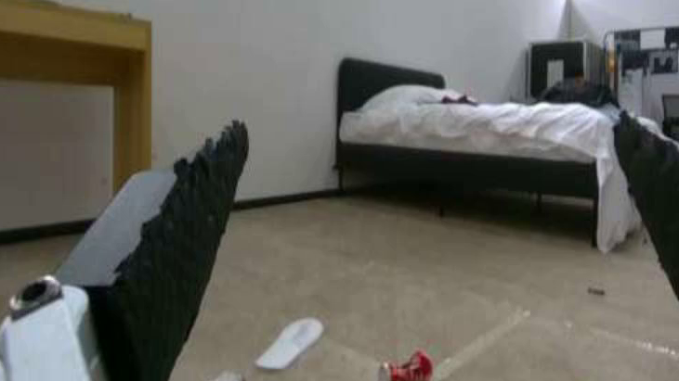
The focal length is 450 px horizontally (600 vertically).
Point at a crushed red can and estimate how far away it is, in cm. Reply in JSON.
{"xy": [406, 372], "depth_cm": 102.0}
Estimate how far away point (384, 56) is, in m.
3.880
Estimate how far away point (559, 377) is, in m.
1.096
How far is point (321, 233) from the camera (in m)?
2.390
